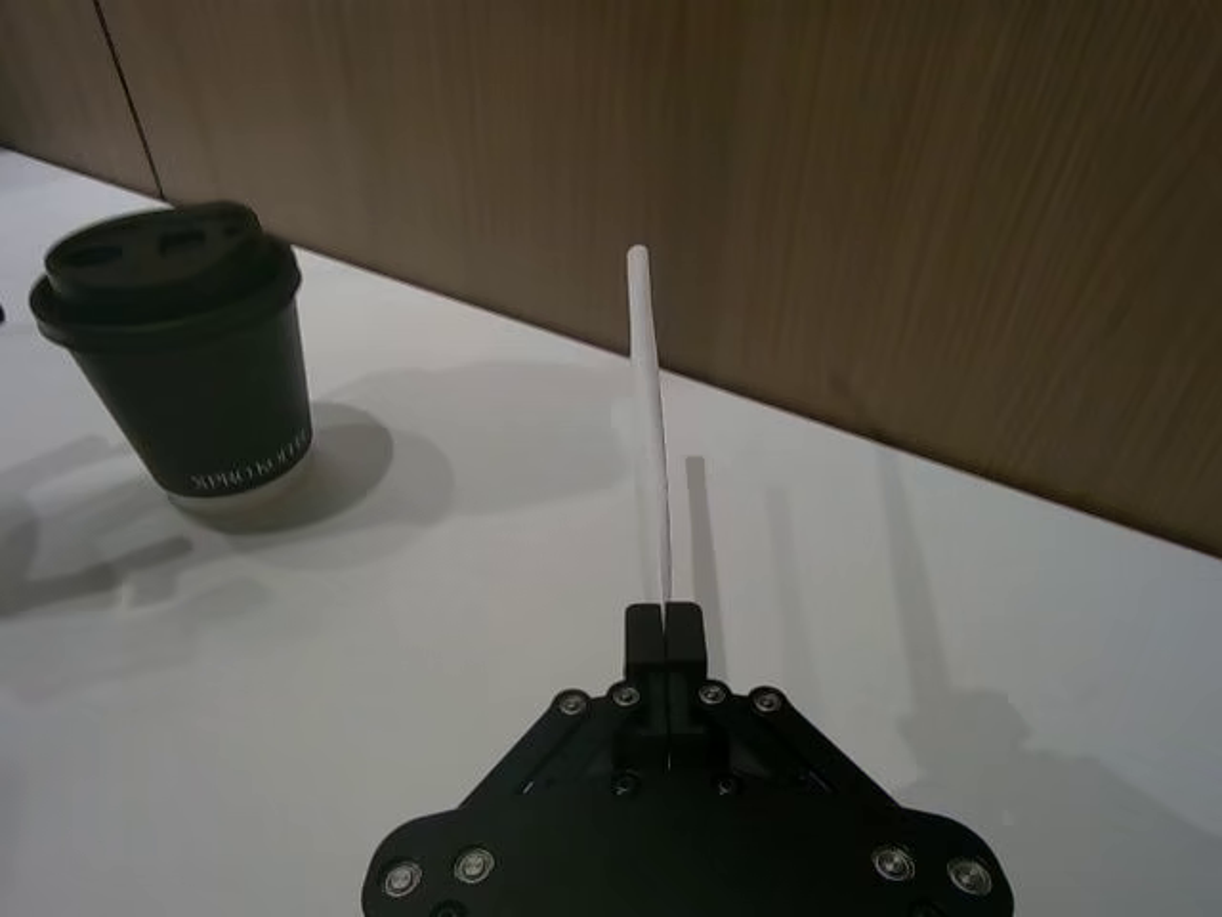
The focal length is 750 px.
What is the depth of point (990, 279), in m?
0.30
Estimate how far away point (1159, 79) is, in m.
0.24
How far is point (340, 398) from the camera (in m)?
0.38
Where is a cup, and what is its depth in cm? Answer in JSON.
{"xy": [172, 304], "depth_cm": 24.9}
